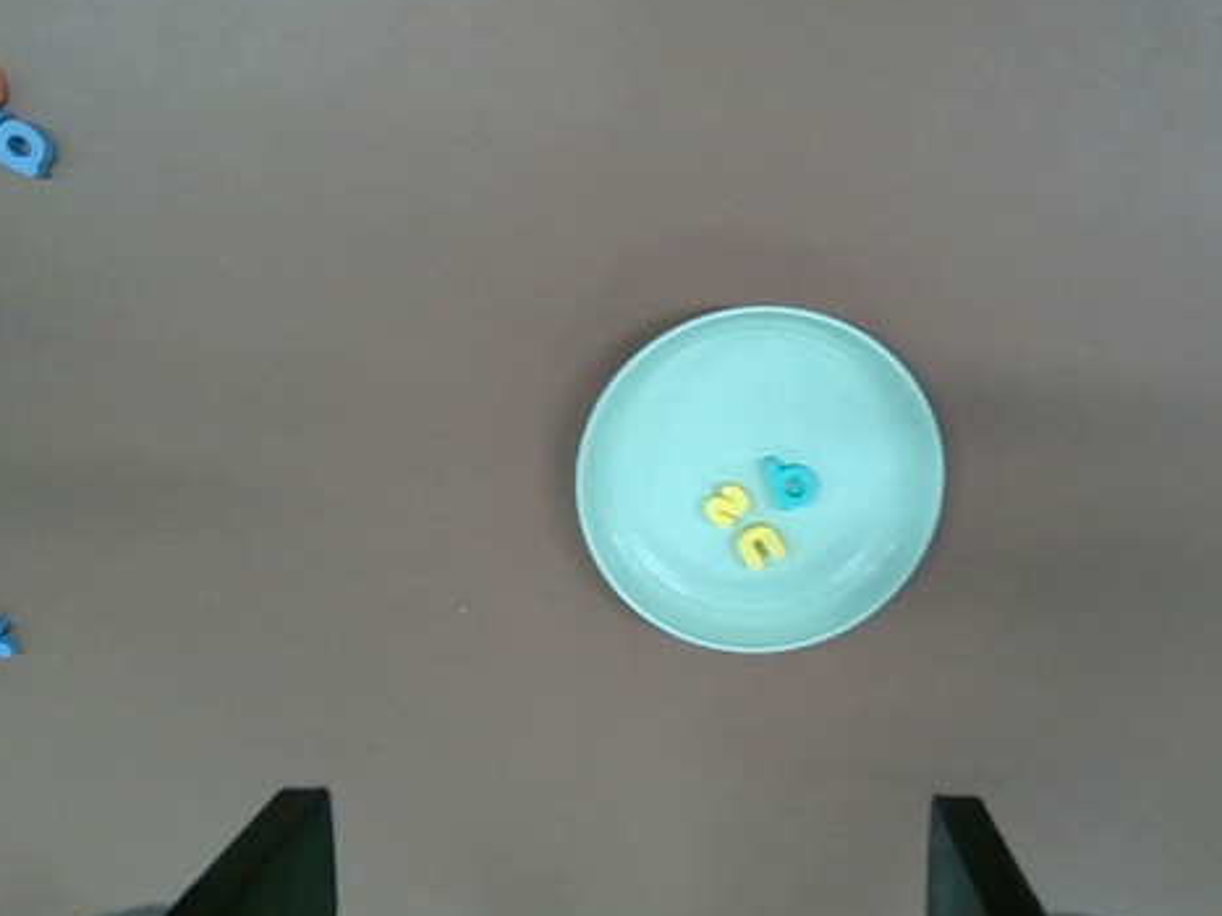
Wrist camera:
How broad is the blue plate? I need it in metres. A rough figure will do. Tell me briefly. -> Just about 0.20 meters.
